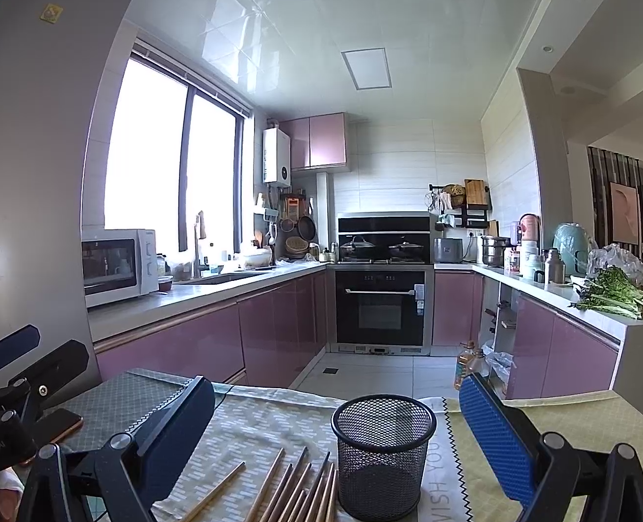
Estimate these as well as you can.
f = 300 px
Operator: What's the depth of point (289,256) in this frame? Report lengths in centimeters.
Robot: That's 295.7 centimeters.
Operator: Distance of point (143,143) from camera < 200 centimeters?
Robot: yes
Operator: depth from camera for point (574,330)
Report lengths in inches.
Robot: I'd estimate 25.4 inches.
